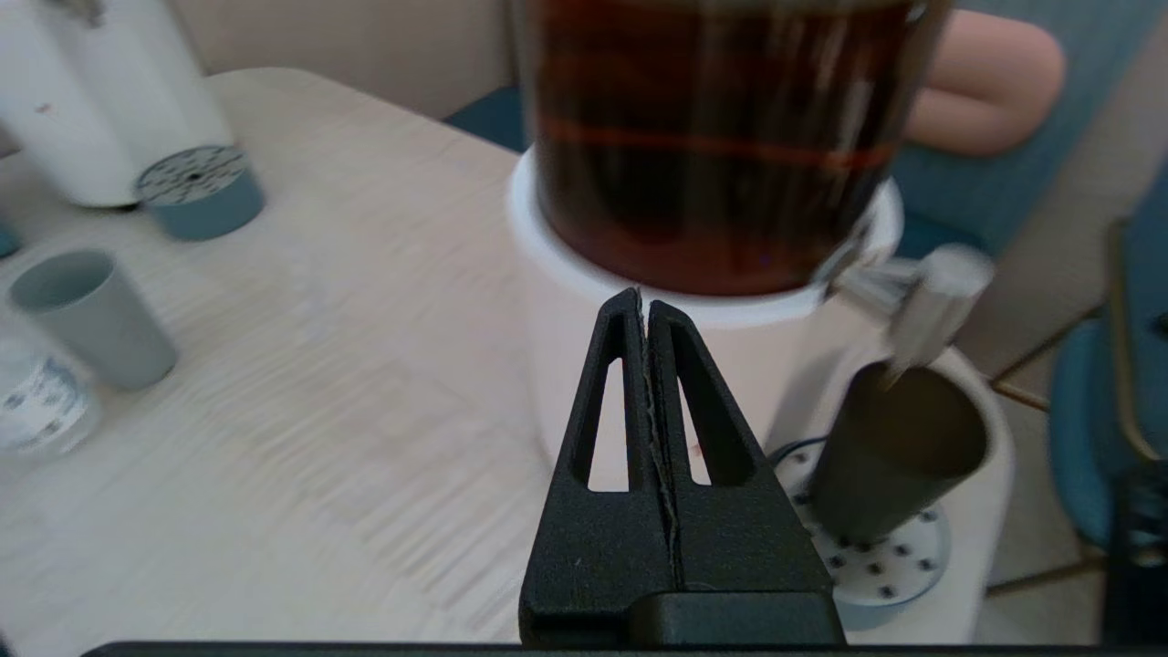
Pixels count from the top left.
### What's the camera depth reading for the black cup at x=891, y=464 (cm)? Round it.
Approx. 30 cm.

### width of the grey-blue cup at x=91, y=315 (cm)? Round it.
Approx. 7 cm.

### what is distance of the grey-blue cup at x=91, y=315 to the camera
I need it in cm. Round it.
Approx. 47 cm.

